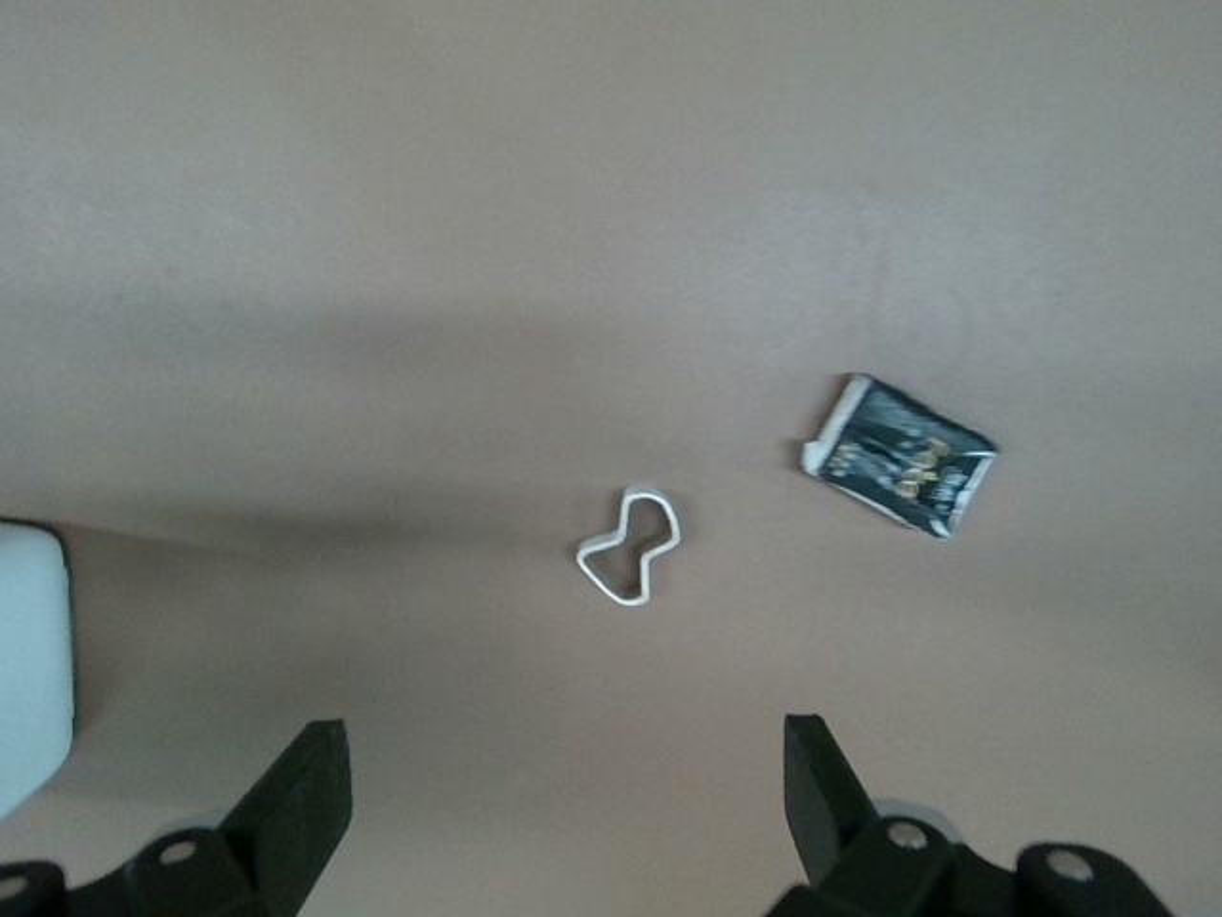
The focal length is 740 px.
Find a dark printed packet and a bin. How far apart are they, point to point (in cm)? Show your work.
Dark printed packet: pixel (898, 459), depth ≈ 33.7 cm
Bin: pixel (31, 658), depth ≈ 36.3 cm
Offset in the image plane ≈ 43.1 cm
Depth offset = 36.3 - 33.7 = 2.6 cm
Distance = √(offset in the image plane² + depth offset²) = √(43.1² + 2.6²) = 43.2 cm
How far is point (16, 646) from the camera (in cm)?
35.3
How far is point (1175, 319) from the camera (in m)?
0.350
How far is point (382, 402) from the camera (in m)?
0.366
